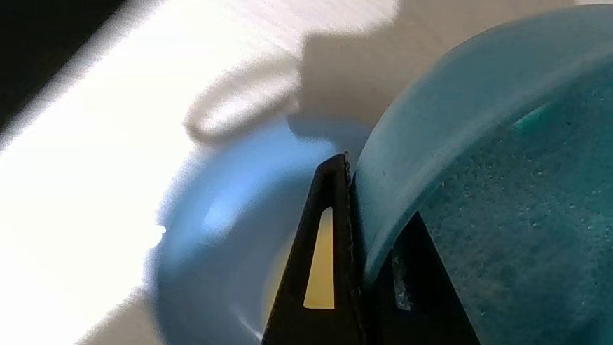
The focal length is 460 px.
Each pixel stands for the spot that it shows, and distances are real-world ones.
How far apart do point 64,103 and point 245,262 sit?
154 mm

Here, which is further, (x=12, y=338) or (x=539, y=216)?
(x=12, y=338)

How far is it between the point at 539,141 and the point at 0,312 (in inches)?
12.82

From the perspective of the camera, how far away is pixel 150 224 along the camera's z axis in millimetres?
300

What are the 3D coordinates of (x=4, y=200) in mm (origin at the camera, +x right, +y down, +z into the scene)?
(-190, 18, 285)

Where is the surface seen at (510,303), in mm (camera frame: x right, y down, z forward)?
(71, 46, 157)

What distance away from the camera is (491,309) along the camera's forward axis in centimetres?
15.7

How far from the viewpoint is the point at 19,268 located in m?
0.290

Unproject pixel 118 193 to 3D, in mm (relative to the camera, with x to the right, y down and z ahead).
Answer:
(-122, 14, 296)

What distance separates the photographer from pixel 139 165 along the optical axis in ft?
0.970

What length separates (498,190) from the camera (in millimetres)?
144

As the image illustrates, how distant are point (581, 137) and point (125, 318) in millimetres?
288

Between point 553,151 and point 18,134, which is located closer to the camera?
point 553,151

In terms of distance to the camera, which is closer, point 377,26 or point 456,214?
point 456,214

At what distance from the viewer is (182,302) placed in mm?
300

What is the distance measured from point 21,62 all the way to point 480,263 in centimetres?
27.7

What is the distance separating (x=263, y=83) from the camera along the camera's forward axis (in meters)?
0.295

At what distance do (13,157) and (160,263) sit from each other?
11.2 cm

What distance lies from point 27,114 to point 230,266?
15.9 centimetres

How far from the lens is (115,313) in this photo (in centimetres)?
30.4

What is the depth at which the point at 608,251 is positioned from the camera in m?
0.153
